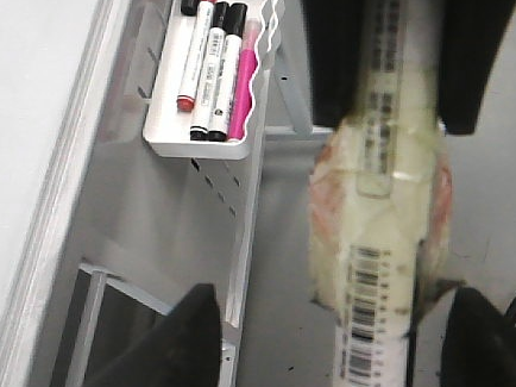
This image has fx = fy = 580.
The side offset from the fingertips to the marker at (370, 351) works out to 0.6 cm right.
